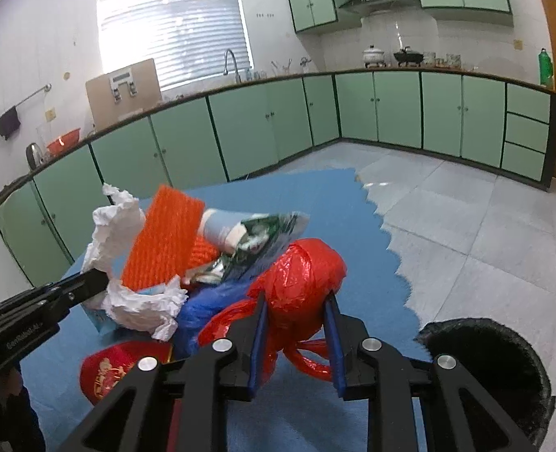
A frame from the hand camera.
Prompt: Tell me how far into the scene pixel (376,332) sits, measured from the camera.
A: 4.1cm
B: 17.1cm
C: 35.2cm
D: 8.3cm
Response: B: 17.1cm

Prompt: how far away is pixel (459,271) from the camera in this shot
A: 79.0cm
B: 55.7cm
Response: A: 79.0cm

Prompt: What distance is there between pixel (213,90) and pixel (153,276)?
A: 175.9cm
B: 120.1cm
C: 82.0cm
D: 257.7cm
Response: A: 175.9cm

Prompt: Estimate the true distance between pixel (479,127) and pixel (459,271).
A: 136.6cm
B: 241.3cm
Response: A: 136.6cm

Prompt: What is the depth value of pixel (360,83)?
A: 412.8cm
B: 1708.3cm
C: 203.0cm
D: 839.8cm
Response: C: 203.0cm

